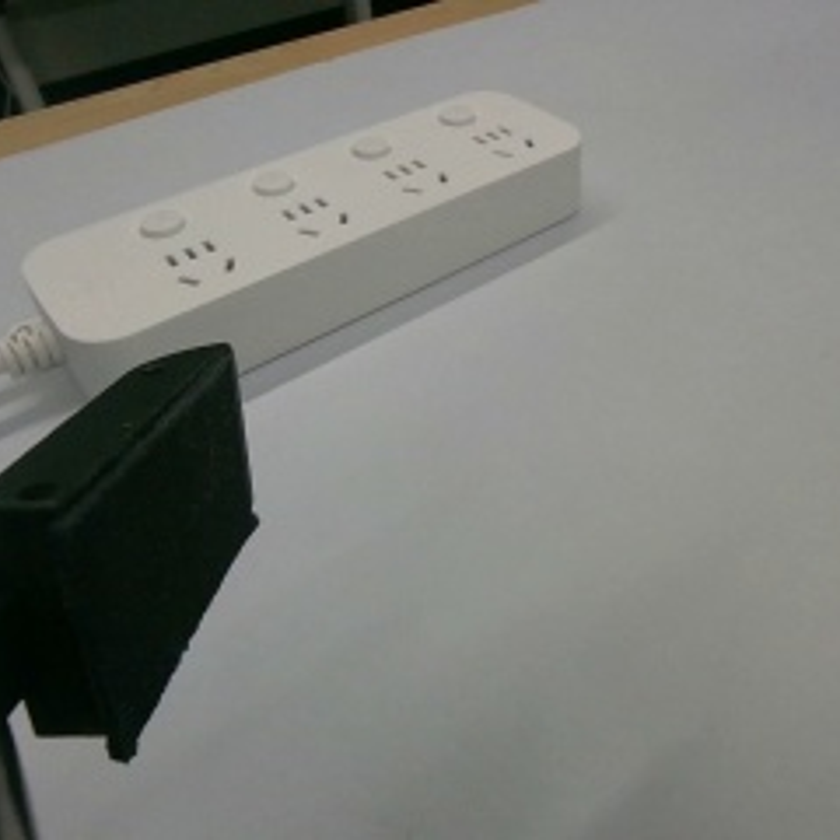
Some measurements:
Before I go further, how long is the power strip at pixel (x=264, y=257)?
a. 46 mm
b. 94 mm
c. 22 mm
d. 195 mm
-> d. 195 mm
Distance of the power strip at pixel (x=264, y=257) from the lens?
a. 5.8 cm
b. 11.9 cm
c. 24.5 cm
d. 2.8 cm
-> c. 24.5 cm
